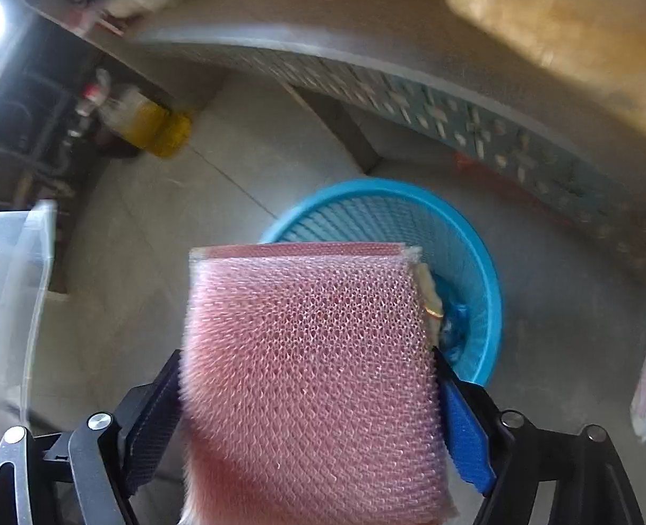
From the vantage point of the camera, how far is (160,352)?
70.4 cm

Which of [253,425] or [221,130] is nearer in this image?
[253,425]

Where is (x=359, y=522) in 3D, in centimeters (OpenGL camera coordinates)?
(1.0, -6.7, -6.4)

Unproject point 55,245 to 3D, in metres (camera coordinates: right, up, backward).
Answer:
(-1.357, 0.097, -1.245)

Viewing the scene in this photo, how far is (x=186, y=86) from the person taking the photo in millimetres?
798

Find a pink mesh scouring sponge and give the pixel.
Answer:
(310, 388)

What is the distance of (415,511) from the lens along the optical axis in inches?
2.59

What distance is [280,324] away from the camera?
9.2 cm

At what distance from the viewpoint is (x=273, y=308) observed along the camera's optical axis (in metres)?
0.094

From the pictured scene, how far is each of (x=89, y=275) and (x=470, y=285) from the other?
4.103 feet

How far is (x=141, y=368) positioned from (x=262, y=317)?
82.5 centimetres

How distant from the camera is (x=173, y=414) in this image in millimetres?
80

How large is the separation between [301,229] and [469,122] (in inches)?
9.26

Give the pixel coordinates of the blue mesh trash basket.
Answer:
(474, 261)

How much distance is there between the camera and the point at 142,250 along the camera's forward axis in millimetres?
844

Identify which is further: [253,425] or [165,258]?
[165,258]

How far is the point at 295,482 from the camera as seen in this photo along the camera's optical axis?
7.0 cm

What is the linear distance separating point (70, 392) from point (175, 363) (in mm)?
1194

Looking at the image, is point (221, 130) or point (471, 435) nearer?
point (471, 435)
